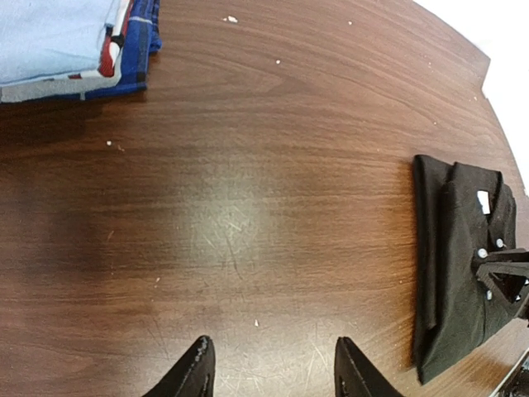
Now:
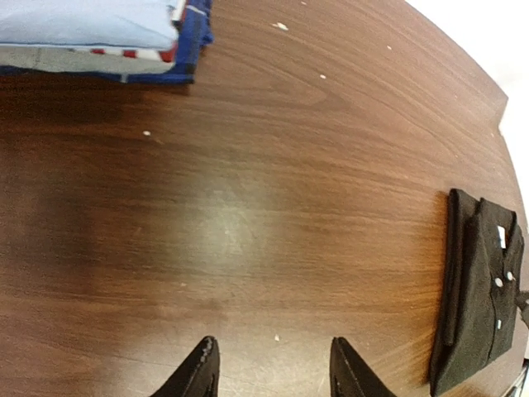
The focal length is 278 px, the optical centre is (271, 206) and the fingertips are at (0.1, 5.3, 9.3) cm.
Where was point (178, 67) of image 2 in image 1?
[128, 77]
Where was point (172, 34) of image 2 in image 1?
[96, 55]
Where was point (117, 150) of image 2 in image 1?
[84, 162]
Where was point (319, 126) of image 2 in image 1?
[277, 111]
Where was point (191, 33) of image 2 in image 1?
[137, 43]
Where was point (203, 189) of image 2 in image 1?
[166, 188]
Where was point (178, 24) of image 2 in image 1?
[119, 38]
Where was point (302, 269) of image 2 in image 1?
[273, 253]
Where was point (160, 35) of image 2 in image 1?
[86, 58]
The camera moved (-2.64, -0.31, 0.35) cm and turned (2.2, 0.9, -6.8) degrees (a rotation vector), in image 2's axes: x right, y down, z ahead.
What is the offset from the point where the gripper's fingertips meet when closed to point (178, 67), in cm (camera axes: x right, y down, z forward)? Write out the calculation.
Same point in image 1: (128, 77)
Lens distortion: too large to triangulate
Depth by eye ≈ 14.5 cm
Right of the camera ≈ -5.5 cm
Down from the camera ≈ -8.3 cm
Offset = (right, down, depth) − fingertips = (-5.5, -8.3, 14.5) − (0.1, 5.3, 9.3) = (-5.6, -13.6, 5.2) cm
Between the fingers? no
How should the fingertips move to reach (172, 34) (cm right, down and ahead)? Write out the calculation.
Same point in image 1: (96, 55)
Lens distortion: too large to triangulate
Depth by eye ≈ 7.9 cm
Right of the camera ≈ -3.4 cm
Down from the camera ≈ -5.9 cm
Offset = (right, down, depth) − fingertips = (-3.4, -5.9, 7.9) − (0.1, 5.3, 9.3) = (-3.5, -11.2, -1.4) cm
Between the fingers? no
